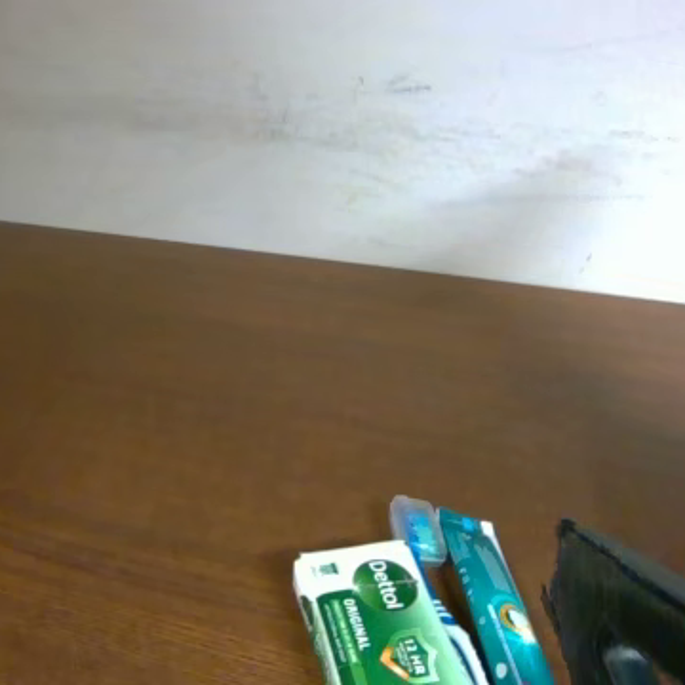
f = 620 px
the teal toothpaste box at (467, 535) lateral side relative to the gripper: right
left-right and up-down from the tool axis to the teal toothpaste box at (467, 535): 103 millimeters right, 148 millimeters down
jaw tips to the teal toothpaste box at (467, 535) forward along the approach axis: 162 millimeters
